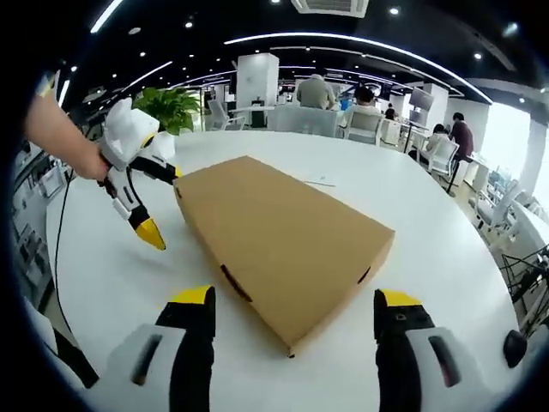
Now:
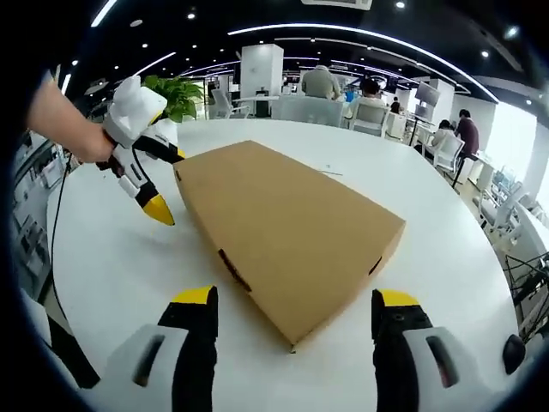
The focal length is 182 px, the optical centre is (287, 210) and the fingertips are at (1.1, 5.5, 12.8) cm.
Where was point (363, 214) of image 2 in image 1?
[353, 227]
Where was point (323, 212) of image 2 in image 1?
[315, 226]
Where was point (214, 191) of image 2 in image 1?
[213, 209]
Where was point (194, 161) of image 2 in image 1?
[191, 179]
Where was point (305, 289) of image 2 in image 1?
[298, 297]
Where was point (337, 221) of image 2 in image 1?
[328, 235]
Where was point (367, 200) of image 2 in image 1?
[357, 213]
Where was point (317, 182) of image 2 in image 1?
[310, 196]
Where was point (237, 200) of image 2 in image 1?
[235, 217]
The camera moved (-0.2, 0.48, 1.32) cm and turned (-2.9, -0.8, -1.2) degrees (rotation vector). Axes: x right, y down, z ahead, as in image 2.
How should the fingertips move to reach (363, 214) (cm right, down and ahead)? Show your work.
Match in image 1: (353, 227)
Lens distortion: small
Without the rotation = (353, 227) rotated by (2.9, 0.8, 1.2) degrees = (355, 219)
Disparity in x = 355 - 363 = -8 px, too small to triangulate
Depth by eye ~ 15.9 cm
Right of the camera ~ 7.0 cm
Down from the camera ~ 0.4 cm
Offset = (right, down, depth) - fingertips = (7.0, 0.4, 15.9) - (1.1, 5.5, 12.8) = (5.9, -5.1, 3.1) cm
Between the fingers? no
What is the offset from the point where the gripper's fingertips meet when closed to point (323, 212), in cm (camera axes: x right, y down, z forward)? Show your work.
Match in image 1: (315, 226)
Lens distortion: small
Without the rotation = (315, 226) rotated by (2.9, 0.8, 1.2) degrees = (317, 217)
Disparity in x = 317 - 323 = -6 px, too small to triangulate
Depth by eye ~ 15.9 cm
Right of the camera = (x - centre x) * depth / focal length = (323 - 287) * 15.9 / 182 = 3.1 cm
Down from the camera = (y - centre y) * depth / focal length = (212 - 210) * 15.9 / 182 = 0.2 cm
Offset = (right, down, depth) - fingertips = (3.1, 0.2, 15.9) - (1.1, 5.5, 12.8) = (2.0, -5.3, 3.1) cm
Between the fingers? no
